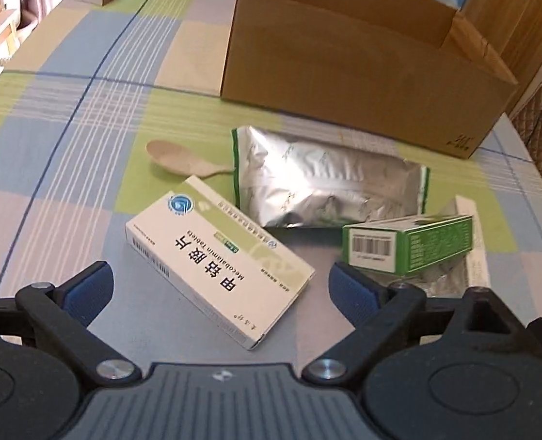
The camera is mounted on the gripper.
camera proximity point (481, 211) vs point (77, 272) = Point (77, 272).
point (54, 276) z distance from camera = 8.8 inches.
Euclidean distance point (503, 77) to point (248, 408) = 18.1 inches.
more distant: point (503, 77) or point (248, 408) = Point (503, 77).
